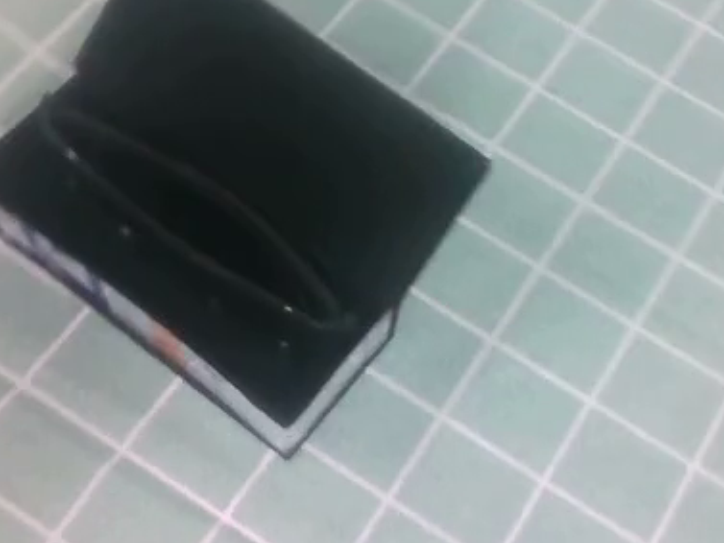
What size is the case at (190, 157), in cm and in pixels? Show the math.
Real span: about 16.4 cm
Opposite edges: (73, 68), (398, 316)
Apparent span = sqrt((398 - 73)^2 + (316 - 68)^2) = 409 px
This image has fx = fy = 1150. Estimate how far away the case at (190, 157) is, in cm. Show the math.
Depth = focal length * real span / apparent span = 1150 * 16.4 / 409 = 46.1 cm
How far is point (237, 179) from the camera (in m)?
0.447
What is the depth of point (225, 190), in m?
0.446
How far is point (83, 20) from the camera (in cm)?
52.6
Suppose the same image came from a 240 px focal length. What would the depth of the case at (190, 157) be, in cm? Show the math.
Depth = focal length * real span / apparent span = 240 * 16.4 / 409 = 9.6 cm
